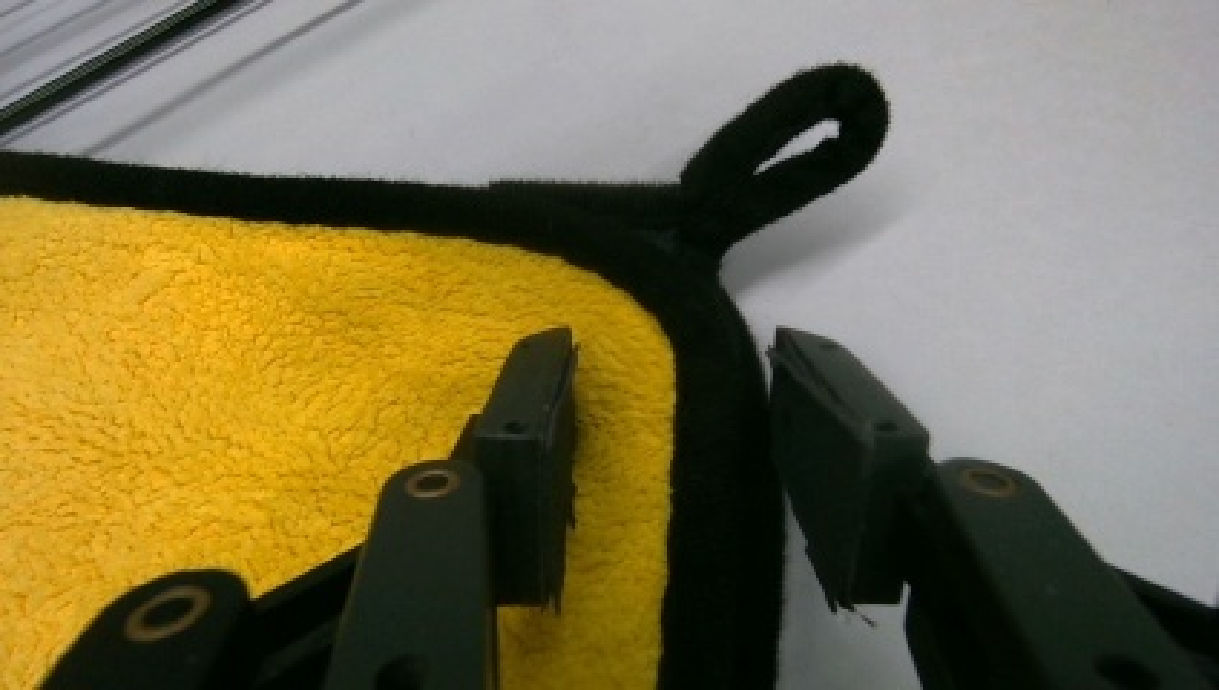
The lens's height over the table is 0.112 m.
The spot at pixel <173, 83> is 0.000 m above the table.
